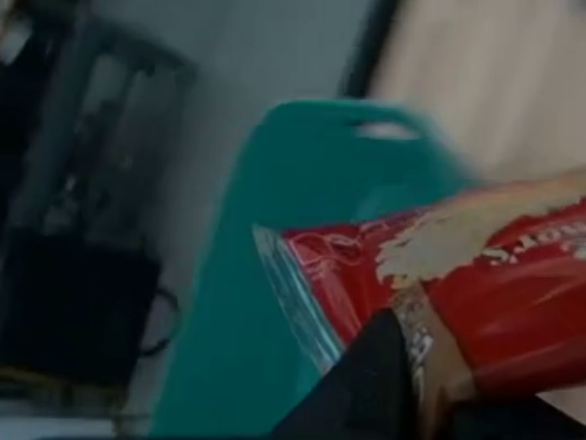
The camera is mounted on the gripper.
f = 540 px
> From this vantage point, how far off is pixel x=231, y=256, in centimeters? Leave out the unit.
39.3
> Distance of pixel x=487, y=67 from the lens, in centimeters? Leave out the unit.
40.2
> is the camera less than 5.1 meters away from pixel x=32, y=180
Yes.
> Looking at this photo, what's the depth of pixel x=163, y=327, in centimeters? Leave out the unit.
243.8
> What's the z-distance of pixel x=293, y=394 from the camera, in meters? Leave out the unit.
0.420
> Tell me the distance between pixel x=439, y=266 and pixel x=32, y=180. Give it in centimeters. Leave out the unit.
277.7
